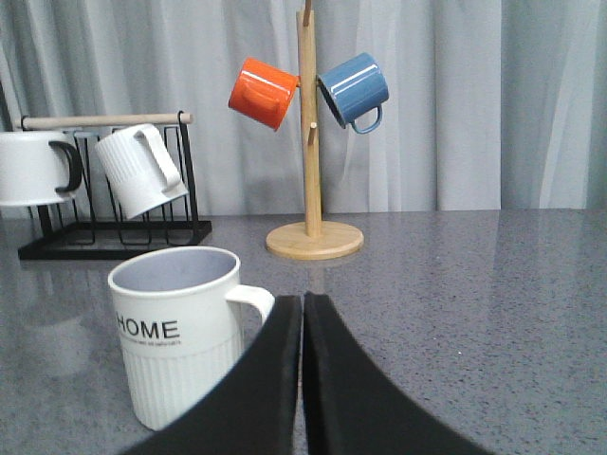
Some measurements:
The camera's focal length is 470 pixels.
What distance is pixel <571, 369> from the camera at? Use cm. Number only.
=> 34.2
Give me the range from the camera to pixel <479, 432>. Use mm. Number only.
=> 285
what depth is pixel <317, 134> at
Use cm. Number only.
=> 57.6
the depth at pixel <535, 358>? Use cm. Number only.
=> 35.6
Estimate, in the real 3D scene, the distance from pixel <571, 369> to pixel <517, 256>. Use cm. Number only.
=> 23.1
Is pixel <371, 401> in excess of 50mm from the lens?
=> yes
